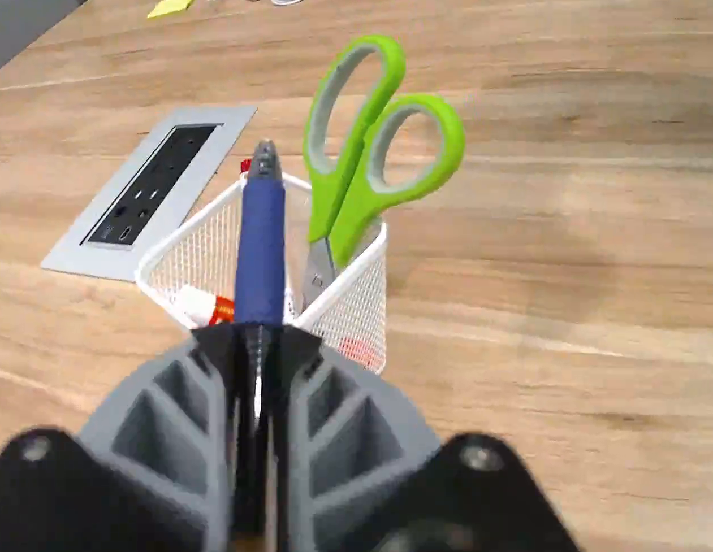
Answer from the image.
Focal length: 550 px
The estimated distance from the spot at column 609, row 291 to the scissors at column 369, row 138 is 0.19 metres.
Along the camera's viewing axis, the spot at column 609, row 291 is 0.34 metres out.
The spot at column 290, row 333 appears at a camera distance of 0.11 metres.
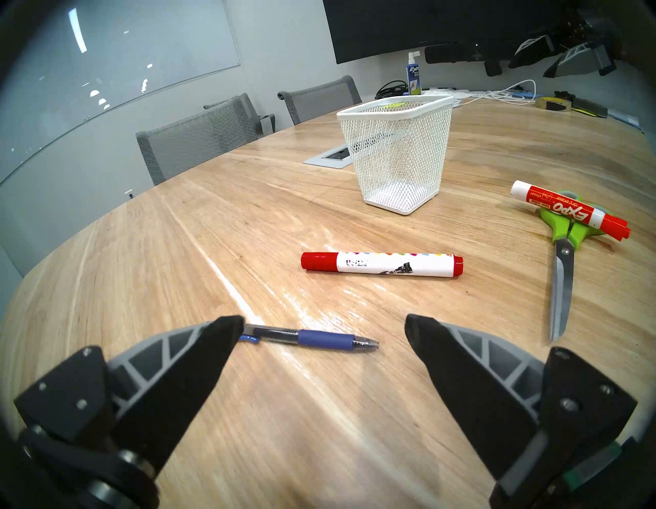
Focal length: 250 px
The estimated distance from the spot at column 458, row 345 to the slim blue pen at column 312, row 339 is 0.11 metres.
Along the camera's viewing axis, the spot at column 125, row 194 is 1.95 metres out.
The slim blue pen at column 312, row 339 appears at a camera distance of 0.16 metres.
